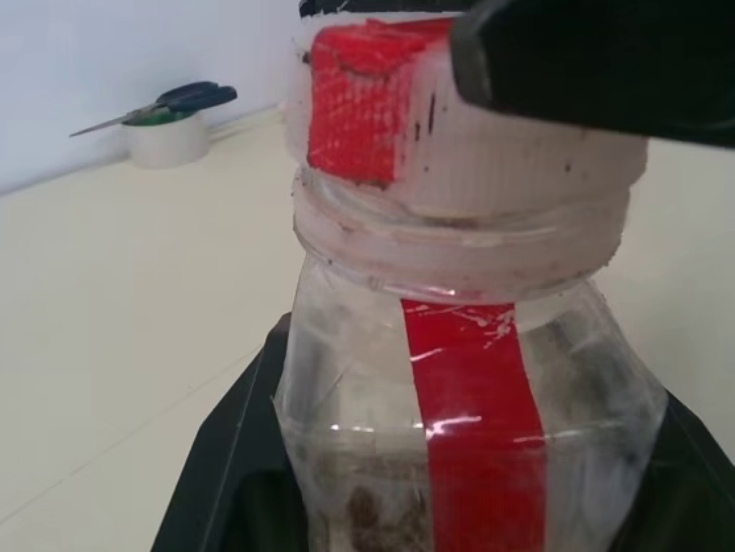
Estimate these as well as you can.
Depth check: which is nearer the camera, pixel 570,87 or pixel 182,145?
pixel 570,87
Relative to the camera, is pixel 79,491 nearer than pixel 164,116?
yes
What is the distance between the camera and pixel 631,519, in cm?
6.1
